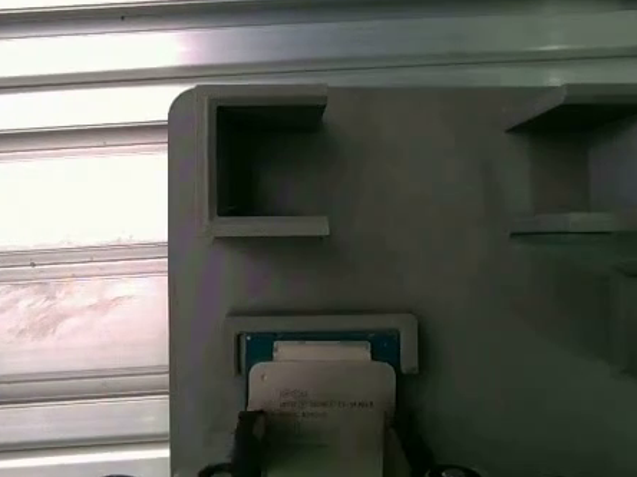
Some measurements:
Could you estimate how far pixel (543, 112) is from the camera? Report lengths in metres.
Roughly 0.160 metres from the viewpoint.
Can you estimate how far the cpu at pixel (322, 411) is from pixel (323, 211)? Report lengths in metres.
approx 0.060 metres
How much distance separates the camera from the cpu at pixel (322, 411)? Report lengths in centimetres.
Maybe 16.5 centimetres.
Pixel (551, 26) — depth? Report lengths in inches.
It's roughly 7.6 inches from the lens.
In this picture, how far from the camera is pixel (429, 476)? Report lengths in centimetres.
Around 11.6 centimetres.
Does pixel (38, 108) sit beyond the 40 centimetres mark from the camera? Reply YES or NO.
NO
